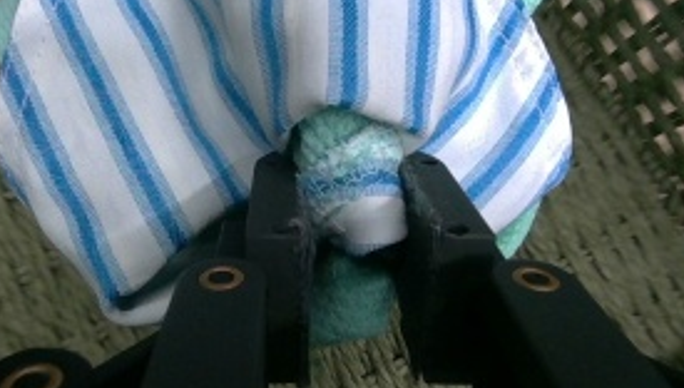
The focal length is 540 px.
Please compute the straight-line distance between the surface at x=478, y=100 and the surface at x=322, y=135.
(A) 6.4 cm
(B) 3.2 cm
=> (B) 3.2 cm
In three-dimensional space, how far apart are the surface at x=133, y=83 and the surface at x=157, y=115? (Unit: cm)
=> 0.8 cm
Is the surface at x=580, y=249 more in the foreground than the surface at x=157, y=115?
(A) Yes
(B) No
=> (B) No
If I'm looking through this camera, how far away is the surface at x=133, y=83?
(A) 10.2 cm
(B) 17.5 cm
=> (A) 10.2 cm
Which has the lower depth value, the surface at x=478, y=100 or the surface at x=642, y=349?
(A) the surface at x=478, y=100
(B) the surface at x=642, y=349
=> (A) the surface at x=478, y=100
